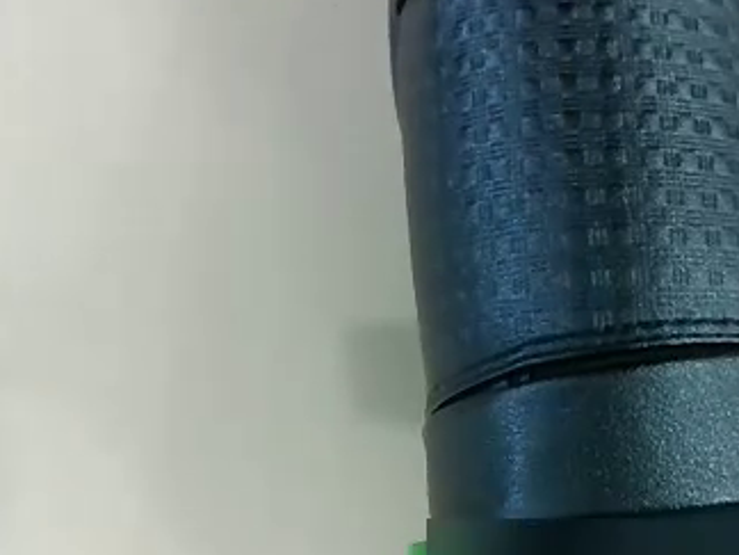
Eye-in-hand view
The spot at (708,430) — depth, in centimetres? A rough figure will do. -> 10 cm
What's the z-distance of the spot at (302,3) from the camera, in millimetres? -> 203 mm
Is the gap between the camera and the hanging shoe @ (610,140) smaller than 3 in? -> No
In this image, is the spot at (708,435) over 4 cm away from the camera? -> Yes
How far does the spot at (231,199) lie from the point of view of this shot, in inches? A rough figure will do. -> 9 in
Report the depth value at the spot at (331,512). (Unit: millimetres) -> 250 mm
